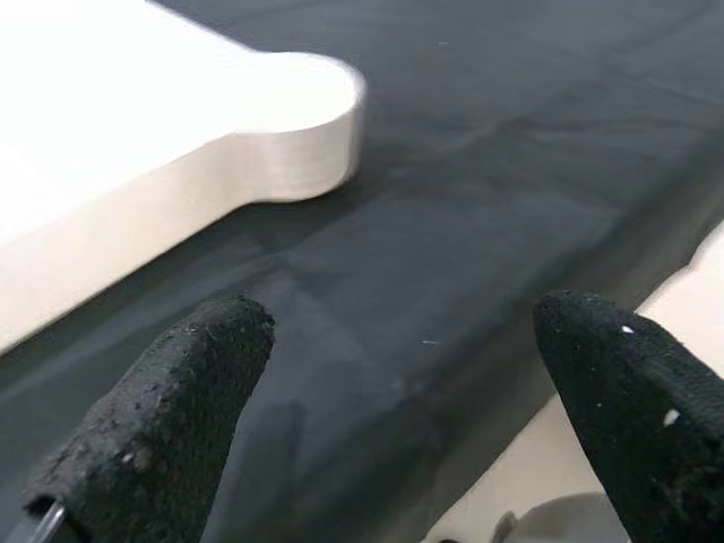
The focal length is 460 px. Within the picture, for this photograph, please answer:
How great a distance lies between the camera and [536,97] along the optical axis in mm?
296

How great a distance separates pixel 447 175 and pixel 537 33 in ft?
0.705

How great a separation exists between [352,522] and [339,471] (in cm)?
1.6

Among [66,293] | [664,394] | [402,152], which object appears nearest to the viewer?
[664,394]

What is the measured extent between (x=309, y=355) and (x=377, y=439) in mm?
37

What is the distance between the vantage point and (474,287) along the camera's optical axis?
0.192 m

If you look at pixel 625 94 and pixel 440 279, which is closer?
pixel 440 279

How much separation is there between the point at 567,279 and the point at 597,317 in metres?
0.130

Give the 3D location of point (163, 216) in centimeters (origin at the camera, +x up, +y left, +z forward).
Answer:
(2.1, 7.5, 17.3)

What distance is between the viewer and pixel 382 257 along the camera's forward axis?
0.199 meters

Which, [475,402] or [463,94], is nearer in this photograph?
[475,402]

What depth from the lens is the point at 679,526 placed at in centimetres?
6.2

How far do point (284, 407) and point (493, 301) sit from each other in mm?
93

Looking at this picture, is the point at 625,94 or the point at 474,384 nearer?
the point at 474,384

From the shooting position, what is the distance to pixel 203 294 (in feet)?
0.592

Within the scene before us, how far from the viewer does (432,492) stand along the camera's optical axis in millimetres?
170

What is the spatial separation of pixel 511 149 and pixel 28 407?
0.246 metres

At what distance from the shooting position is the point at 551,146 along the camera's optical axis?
26.1cm

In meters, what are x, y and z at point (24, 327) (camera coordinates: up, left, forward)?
(-0.019, 0.118, 0.160)

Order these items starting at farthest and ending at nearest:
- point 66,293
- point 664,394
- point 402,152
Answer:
point 402,152 > point 66,293 > point 664,394

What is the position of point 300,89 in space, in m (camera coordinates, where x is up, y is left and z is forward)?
(0.075, 0.026, 0.190)

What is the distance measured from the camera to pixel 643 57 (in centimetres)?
34.7

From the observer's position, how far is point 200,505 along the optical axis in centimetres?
7.0
